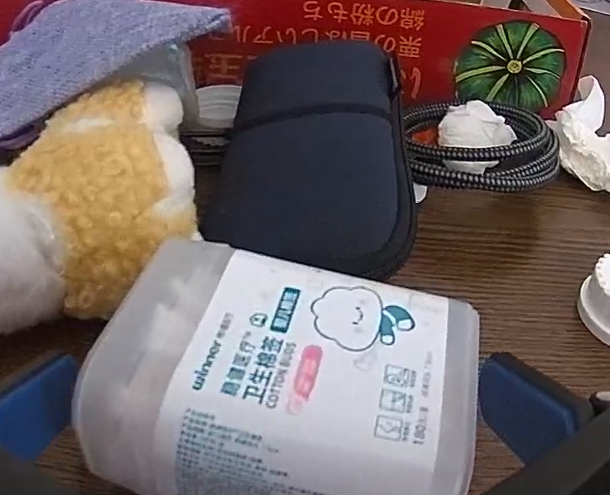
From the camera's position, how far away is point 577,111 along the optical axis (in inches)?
11.30

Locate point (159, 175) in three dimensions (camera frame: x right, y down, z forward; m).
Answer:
(-0.042, -0.021, 0.173)

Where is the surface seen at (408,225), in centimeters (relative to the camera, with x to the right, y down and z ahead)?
(3.4, -0.7, 20.2)

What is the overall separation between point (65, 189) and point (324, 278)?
0.249 feet

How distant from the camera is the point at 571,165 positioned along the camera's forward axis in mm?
281

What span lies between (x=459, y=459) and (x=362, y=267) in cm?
8.4

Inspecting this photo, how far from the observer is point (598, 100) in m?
0.300

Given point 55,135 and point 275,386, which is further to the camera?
point 55,135

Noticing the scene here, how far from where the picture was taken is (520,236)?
0.816 feet

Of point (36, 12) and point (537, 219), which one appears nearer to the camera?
point (537, 219)

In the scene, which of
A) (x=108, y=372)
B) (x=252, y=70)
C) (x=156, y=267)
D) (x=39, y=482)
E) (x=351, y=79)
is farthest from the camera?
(x=252, y=70)

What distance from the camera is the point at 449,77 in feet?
0.990

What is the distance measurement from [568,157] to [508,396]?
19.8cm

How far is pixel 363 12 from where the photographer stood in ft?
0.933

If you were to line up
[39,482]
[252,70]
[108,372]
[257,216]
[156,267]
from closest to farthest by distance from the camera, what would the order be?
[39,482] → [108,372] → [156,267] → [257,216] → [252,70]

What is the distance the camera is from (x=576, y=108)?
0.945 feet

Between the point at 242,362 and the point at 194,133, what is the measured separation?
0.178 metres

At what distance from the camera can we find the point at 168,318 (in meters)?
0.139

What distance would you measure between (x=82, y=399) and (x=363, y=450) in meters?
0.060

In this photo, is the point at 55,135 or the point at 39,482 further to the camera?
the point at 55,135

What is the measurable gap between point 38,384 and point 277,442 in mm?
48

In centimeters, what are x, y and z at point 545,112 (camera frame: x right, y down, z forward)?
(13.0, -7.1, 30.9)

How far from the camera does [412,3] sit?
0.914ft
